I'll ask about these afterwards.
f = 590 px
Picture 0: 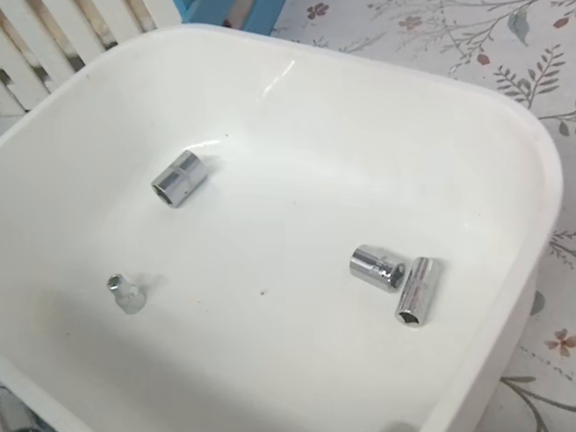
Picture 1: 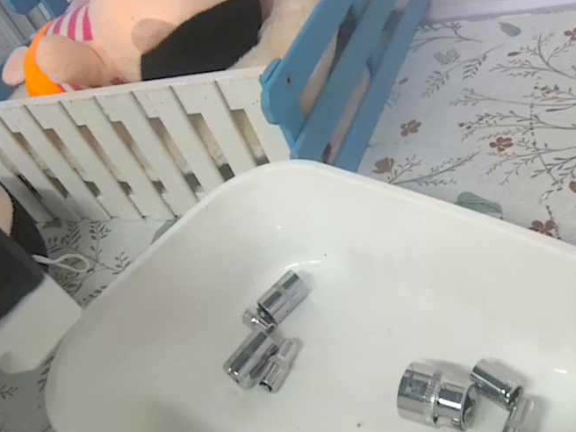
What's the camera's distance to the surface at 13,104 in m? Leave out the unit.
0.448
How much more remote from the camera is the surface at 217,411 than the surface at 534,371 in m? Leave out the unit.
0.064
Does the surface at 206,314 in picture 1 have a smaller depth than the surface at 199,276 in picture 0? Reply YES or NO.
NO
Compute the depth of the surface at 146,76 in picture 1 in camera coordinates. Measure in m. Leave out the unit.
0.419
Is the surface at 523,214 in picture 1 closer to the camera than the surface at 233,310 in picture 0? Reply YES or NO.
NO
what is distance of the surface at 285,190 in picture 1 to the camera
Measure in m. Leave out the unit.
0.337
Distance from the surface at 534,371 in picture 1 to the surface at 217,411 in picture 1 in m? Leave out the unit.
0.163
